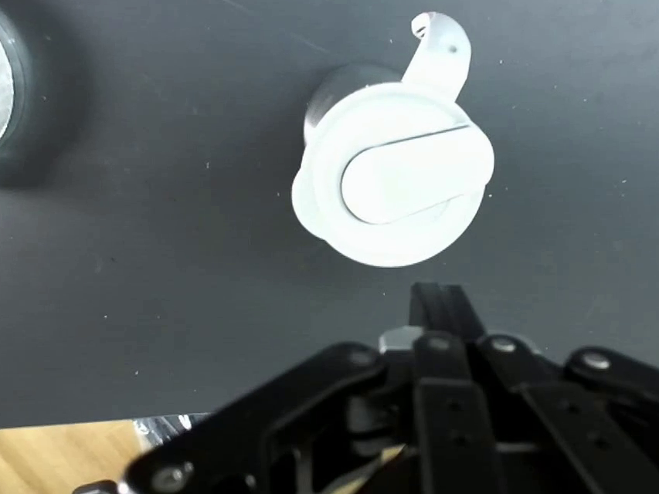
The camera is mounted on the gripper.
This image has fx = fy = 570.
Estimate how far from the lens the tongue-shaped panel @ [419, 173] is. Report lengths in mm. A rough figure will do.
259 millimetres
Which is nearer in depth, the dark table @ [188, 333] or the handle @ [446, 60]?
The handle
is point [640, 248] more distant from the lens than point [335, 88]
Yes
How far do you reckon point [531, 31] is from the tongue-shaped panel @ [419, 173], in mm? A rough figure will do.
285 millimetres
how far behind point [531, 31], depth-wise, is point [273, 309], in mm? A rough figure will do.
85 millimetres
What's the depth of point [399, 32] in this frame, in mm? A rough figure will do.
471 millimetres
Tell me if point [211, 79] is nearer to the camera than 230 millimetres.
No
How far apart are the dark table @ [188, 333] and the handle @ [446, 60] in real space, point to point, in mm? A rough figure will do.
393 millimetres
